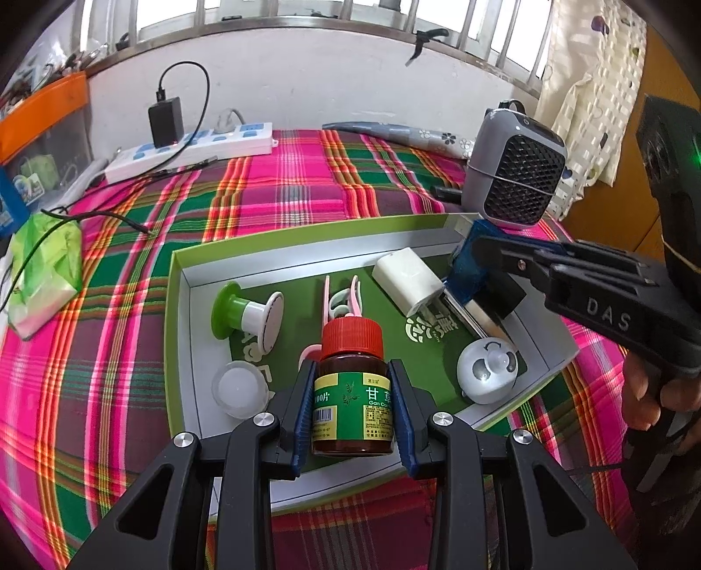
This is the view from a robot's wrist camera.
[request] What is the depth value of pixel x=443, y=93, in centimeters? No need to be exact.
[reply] around 46 centimeters
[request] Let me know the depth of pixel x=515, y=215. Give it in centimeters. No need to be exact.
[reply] around 24 centimeters
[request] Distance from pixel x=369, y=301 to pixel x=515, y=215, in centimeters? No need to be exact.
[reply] around 20 centimeters
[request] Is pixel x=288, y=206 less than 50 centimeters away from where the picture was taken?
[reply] yes
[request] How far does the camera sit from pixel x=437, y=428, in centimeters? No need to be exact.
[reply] around 7 centimeters
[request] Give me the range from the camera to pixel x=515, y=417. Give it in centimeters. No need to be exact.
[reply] around 14 centimeters
